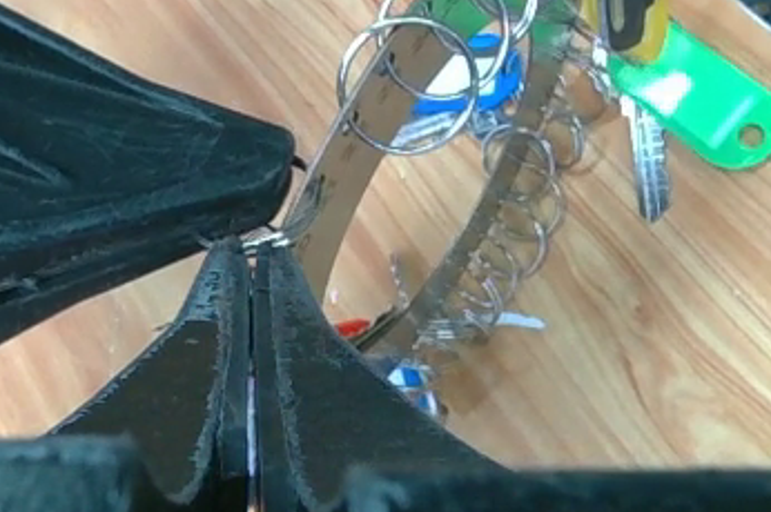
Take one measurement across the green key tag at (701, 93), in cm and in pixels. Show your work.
Actual span ≈ 2.1 cm
Opposite edges: (672, 132), (727, 61)
Span in the image = √((727 - 672)² + (132 - 61)²) = 90 px
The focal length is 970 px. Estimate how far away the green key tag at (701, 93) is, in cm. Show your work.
Depth = focal length × actual span / span in the image = 970 × 2.1 / 90 = 22.6 cm
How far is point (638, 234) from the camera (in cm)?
25.5
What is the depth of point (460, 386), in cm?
28.6
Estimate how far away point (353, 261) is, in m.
0.31
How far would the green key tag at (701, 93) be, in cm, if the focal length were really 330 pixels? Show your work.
Depth = focal length × actual span / span in the image = 330 × 2.1 / 90 = 7.7 cm
